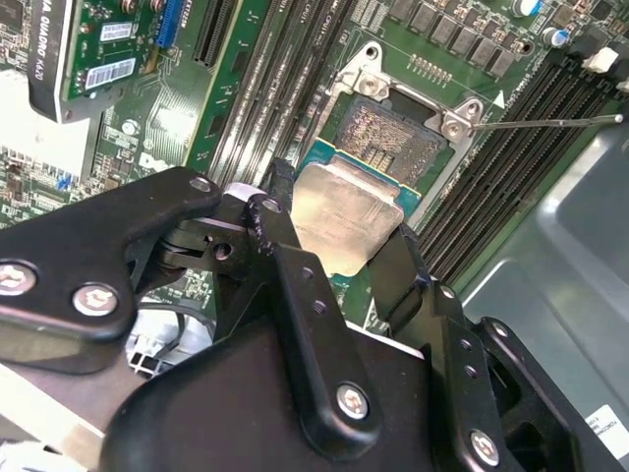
For the log: distance between the thin locking lever at (x=550, y=122) and the cpu at (x=346, y=215)?
[A] 233 mm
[B] 116 mm
[C] 58 mm
B
From the camera, how far is the spot at (x=575, y=71)?
[A] 172 mm
[B] 365 mm
A
Straight-line distance, the spot at (x=333, y=93) to the spot at (x=544, y=247)?
[A] 132 mm
[B] 71 mm
[C] 245 mm
A
Camera-to-spot at (x=289, y=375) range?
[A] 126 mm
[B] 36 mm
[C] 67 mm
C
Is the thin locking lever at (x=550, y=122) or the cpu at (x=346, y=215) the nearer one?
[A] the cpu
[B] the thin locking lever
A
Depth estimate for the spot at (x=230, y=74), please.
[A] 528 mm
[B] 91 mm
[C] 163 mm
[D] 294 mm
C
